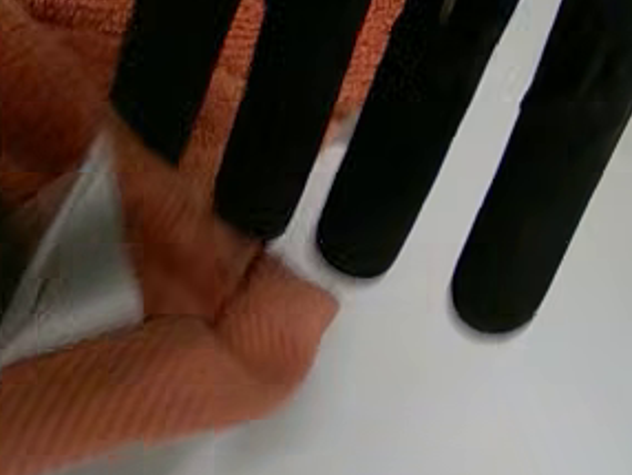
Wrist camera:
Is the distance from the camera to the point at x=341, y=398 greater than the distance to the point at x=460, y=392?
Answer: No
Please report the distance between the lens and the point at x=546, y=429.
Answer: 0.294 m
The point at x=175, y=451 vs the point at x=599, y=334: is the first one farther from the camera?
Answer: No
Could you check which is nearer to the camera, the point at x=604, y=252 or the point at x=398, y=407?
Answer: The point at x=398, y=407
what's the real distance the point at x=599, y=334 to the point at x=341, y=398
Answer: 0.166 m
